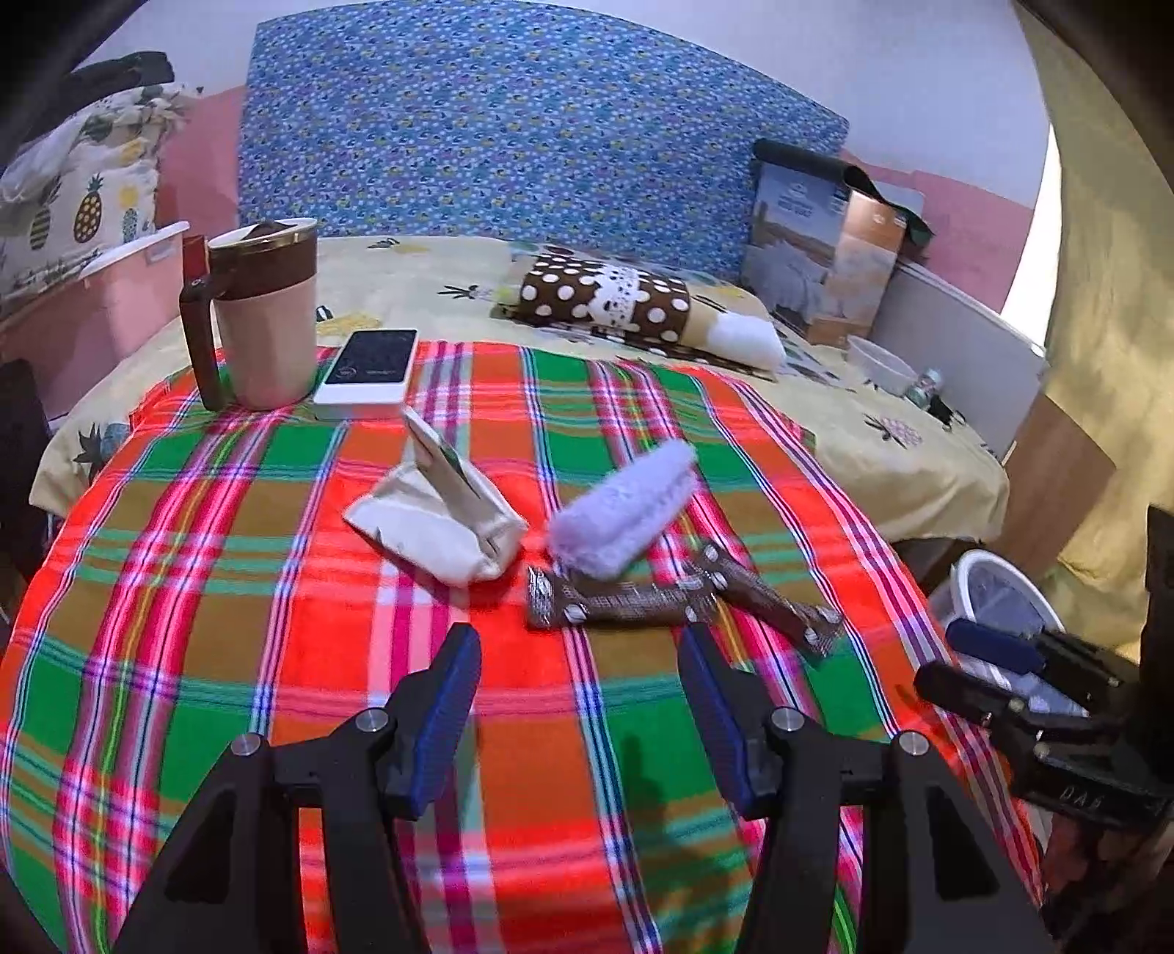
1. Does a leftward nudge carry the cardboard box located at column 822, row 243 away from the centre or toward the centre of the image?
toward the centre
2. Which horizontal direction in the image must a gripper holding the phone located at column 370, row 371 go to deliver it to the white foam sleeve located at column 624, row 507, right or left?
right
